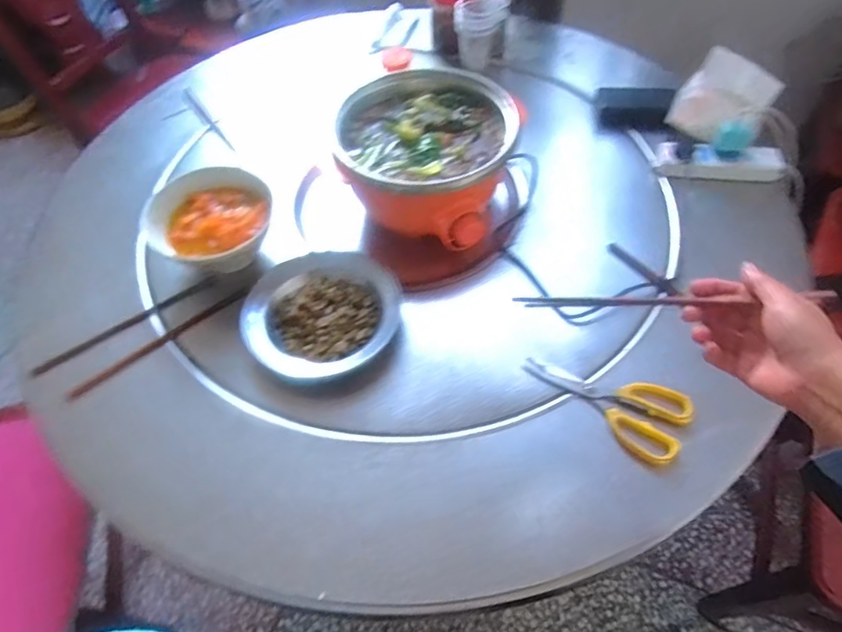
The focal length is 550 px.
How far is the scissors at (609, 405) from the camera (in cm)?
63.7
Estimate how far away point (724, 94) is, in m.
0.828
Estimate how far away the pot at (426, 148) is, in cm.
79.3
